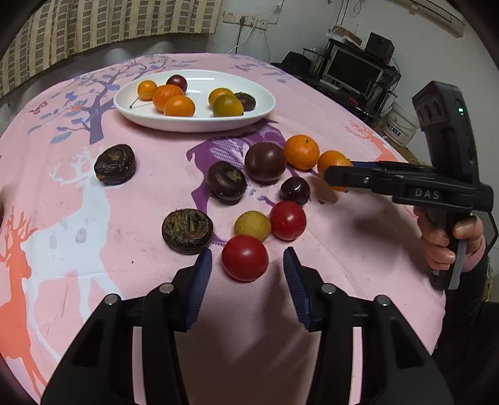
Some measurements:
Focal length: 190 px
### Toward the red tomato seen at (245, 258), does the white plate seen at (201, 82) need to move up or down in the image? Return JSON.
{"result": "down"}

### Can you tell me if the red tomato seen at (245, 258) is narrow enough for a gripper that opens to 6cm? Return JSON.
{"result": true}

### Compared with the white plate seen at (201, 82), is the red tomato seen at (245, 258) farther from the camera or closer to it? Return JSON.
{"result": "closer"}

